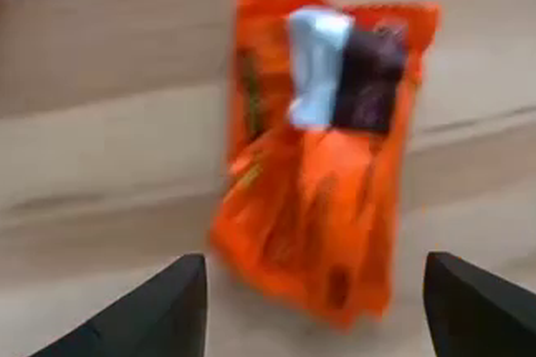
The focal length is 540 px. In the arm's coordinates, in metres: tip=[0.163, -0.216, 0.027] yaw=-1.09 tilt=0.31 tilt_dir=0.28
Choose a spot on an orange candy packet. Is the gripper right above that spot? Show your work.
Orange candy packet: at (305, 223)
Spot straight below the gripper: (312, 255)
Offset right in the image ≈ -0.002 m
Offset up in the image ≈ 0.008 m
Image right, in the arm's axes = (cos(yaw), sin(yaw)) = (cos(-1.09), sin(-1.09)) = (0.462, -0.887)
Image up, in the arm's axes = (-sin(yaw), cos(yaw)) = (0.887, 0.462)
Move = offset right * image right + offset up * image up = -0.002 * (0.462, -0.887) + 0.008 * (0.887, 0.462) = (0.006, 0.005) m
Target = tip + move = (0.163, -0.216) + (0.006, 0.005) = (0.169, -0.211) m
Distance to move = sqrt(0.006^2 + 0.005^2) = 0.008 m
Lined up (within 0.02 m)? 0.008 < 0.02, so yes
